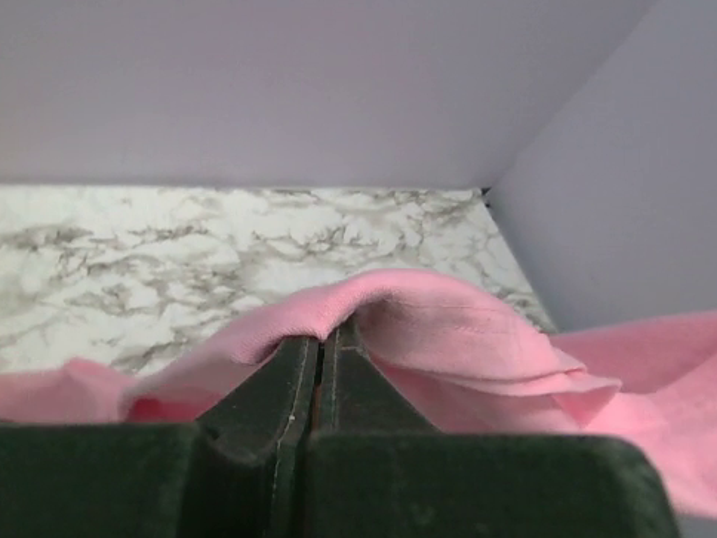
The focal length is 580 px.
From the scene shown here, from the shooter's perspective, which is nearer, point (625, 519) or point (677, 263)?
point (625, 519)

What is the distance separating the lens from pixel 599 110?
0.90m

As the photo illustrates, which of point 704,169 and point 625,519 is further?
point 704,169

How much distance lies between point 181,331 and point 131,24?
0.33 metres

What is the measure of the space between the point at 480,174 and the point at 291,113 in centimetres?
43.2

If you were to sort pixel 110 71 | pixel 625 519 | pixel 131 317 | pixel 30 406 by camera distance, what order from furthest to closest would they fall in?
pixel 131 317 > pixel 110 71 > pixel 30 406 > pixel 625 519

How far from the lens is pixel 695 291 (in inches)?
31.63

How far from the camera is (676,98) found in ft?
2.63

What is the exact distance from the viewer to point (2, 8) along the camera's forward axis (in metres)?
0.51

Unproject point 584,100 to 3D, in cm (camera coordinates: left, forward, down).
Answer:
(-36.3, 92.3, -27.1)

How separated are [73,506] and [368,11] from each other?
0.70 metres

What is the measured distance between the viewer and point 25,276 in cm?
63.1

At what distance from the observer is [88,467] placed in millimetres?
33

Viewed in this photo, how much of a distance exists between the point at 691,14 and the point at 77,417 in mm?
901

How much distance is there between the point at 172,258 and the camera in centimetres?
72.2

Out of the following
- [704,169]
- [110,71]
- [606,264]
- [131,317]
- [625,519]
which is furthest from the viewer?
[606,264]

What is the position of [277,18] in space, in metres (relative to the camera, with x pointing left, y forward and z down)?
(0.088, 0.621, -0.273)

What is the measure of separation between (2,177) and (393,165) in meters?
0.55

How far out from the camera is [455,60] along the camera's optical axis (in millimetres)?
772

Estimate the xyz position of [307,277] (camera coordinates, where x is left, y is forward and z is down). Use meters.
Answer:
(0.070, 0.795, 0.012)

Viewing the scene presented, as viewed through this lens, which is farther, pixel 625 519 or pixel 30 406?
pixel 30 406

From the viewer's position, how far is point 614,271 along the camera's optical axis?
90.4cm

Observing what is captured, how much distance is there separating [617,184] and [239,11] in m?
0.61
